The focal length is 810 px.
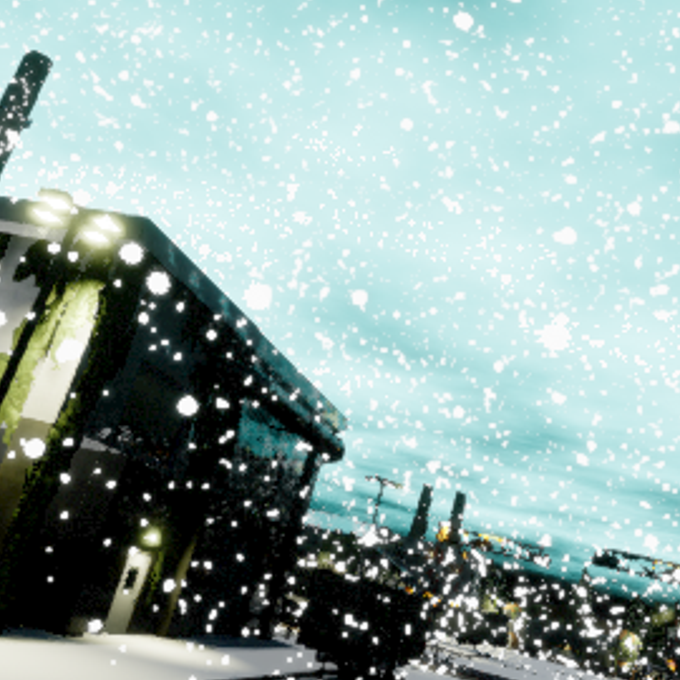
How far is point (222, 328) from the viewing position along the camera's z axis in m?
28.0

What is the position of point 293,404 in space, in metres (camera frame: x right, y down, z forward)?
(-1.71, 2.38, 32.70)

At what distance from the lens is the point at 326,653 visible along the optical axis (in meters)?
28.4

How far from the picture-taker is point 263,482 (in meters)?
36.0

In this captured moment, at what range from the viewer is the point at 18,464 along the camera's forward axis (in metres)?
20.9

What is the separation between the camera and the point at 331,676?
32.4 meters

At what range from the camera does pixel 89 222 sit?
69.0 ft

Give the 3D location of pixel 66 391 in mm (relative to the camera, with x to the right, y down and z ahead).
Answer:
(-6824, 1180, 21282)

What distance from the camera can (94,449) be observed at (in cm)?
2559

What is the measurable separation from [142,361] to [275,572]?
17.1m

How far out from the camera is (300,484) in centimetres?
3979

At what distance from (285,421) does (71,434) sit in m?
12.4

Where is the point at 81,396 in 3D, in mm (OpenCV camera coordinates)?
(-6593, 1340, 21769)

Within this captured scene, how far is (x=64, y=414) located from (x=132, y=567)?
309 inches

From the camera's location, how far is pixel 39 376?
70.9 feet
